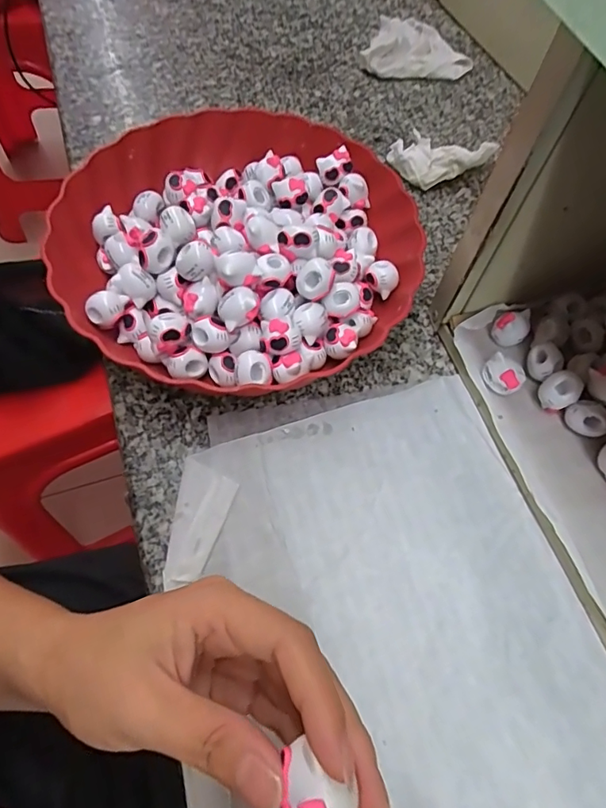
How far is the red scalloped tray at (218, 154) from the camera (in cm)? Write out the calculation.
Edge pixels: (43, 246), (426, 246)
Real size ≈ 27.3 cm
Apparent size = 426 − 43 = 383 px
Focal length ≈ 500 px
Distance from the camera = focal length × real size / apparent size = 500 × 27.3 / 383 = 35.6 cm
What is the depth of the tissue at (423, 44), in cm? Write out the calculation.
Edge pixels: (360, 57), (472, 62)
Real size ≈ 11.9 cm
Apparent size = √((472 − 360)² + (62 − 57)²) = 112 px
Distance from the camera = focal length × real size / apparent size = 500 × 11.9 / 112 = 53.1 cm
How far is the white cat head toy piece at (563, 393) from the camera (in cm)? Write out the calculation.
Edge pixels: (540, 405), (582, 381)
Real size ≈ 3.0 cm
Apparent size = √((582 − 540)² + (405 − 381)²) = 48 px
Distance from the camera = focal length × real size / apparent size = 500 × 3.0 / 48 = 31.2 cm
